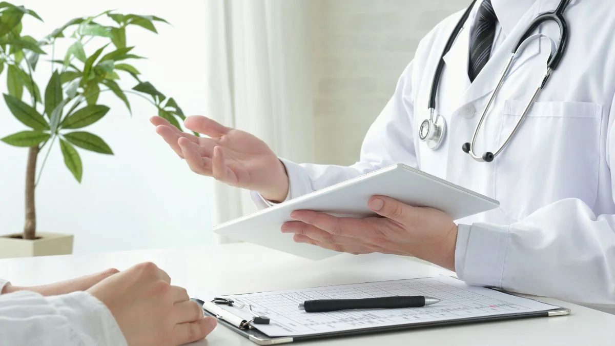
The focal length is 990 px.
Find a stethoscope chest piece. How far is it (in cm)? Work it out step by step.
Position in the image: (433, 131)
Edges: (430, 148), (436, 115)
Apparent size = sqrt((436 - 430)^2 + (148 - 115)^2) = 34 px
Actual size ≈ 4.4 cm
Distance = focal length * actual size / apparent size = 990 * 4.4 / 34 = 128.1 cm
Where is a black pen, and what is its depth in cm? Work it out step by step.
Position in the image: (366, 303)
Edges: (299, 306), (439, 300)
Apparent size = sqrt((439 - 299)^2 + (306 - 300)^2) = 140 px
Actual size ≈ 12.1 cm
Distance = focal length * actual size / apparent size = 990 * 12.1 / 140 = 85.6 cm
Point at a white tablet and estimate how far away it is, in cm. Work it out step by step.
Position in the image: (356, 205)
Edges: (216, 230), (496, 201)
Apparent size = sqrt((496 - 216)^2 + (230 - 201)^2) = 281 px
Actual size ≈ 26.2 cm
Distance = focal length * actual size / apparent size = 990 * 26.2 / 281 = 92.3 cm
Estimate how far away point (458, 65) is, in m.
1.310
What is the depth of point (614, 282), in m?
0.991
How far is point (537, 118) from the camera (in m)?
1.166
